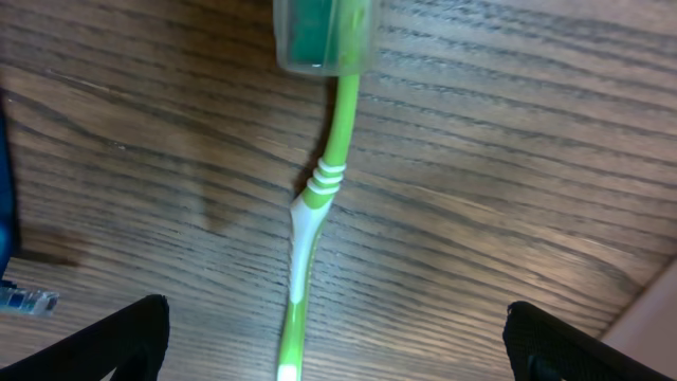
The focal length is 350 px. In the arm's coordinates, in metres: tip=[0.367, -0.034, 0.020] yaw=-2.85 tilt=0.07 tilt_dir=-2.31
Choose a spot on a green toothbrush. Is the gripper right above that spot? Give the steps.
Green toothbrush: at (330, 24)
Spot straight below the gripper: (331, 255)
Offset right in the image ≈ -0.001 m
Offset up in the image ≈ 0.072 m
Image right, in the arm's axes = (cos(yaw), sin(yaw)) = (cos(-2.85), sin(-2.85)) = (-0.958, -0.287)
Image up, in the arm's axes = (-sin(yaw), cos(yaw)) = (0.287, -0.958)
Move = offset right × image right + offset up × image up = -0.001 × (-0.958, -0.287) + 0.072 × (0.287, -0.958) = (0.022, -0.069) m
New position = tip + move = (0.367, -0.034) + (0.022, -0.069) = (0.389, -0.103) m
Distance to move = √(0.022² + (-0.069)²) = 0.072 m
Lined up (within 0.02 m)? 0.072 ≥ 0.02, so no
